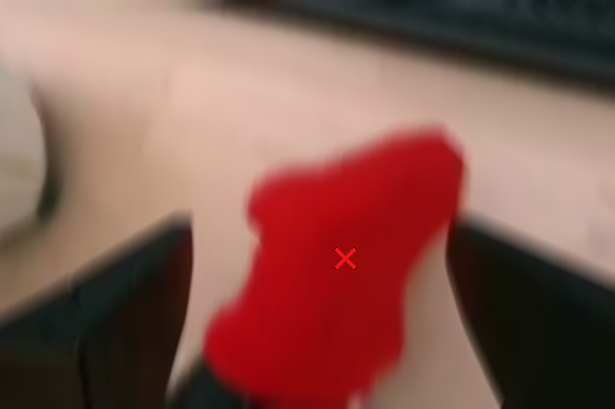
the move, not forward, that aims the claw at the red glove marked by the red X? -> Just 1.3 centimetres to the right and 3.0 centimetres down.
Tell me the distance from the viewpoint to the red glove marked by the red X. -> Looks like 15.8 centimetres.
